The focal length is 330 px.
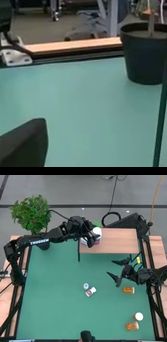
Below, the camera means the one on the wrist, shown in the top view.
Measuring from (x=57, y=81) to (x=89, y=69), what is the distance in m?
0.085

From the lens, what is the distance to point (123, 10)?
9.296 feet

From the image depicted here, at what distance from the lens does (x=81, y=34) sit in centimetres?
344.9

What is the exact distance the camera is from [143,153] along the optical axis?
1.370 ft

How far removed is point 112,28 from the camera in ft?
9.334

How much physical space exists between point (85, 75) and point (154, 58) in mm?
140

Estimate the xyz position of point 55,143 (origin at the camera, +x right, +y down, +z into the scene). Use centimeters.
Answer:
(-3.6, 7.8, 43.9)

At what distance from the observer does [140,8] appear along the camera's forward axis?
373.7 centimetres

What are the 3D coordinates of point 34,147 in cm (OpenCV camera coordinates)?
(-1.4, 1.8, 9.6)

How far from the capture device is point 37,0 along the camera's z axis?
4112 mm

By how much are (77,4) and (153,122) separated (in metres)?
3.440

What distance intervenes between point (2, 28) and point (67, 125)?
0.886ft

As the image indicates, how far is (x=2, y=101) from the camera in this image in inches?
21.32

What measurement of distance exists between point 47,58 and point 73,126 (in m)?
0.267

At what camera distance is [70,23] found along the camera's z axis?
386.1 centimetres

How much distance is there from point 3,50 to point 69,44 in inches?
6.57

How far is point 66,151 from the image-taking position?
1.389ft

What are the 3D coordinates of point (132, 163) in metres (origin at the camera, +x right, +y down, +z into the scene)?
(0.062, 0.098, 0.400)

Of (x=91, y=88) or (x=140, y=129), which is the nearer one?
(x=140, y=129)
